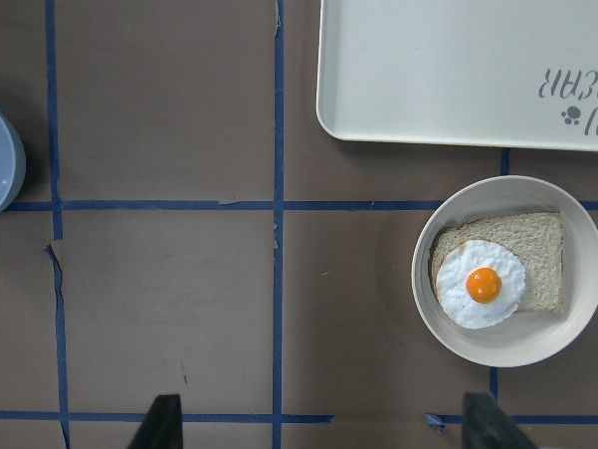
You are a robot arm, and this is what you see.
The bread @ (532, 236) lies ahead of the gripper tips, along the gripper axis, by 12.6 inches.
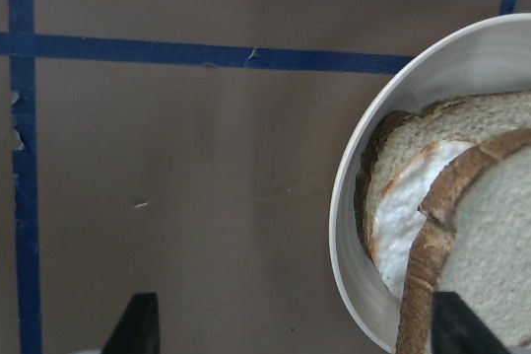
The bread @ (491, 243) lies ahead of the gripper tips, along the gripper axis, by 1.4 inches.
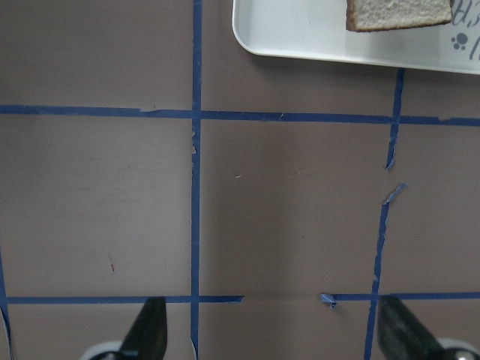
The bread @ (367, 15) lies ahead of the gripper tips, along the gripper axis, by 9.0 inches.
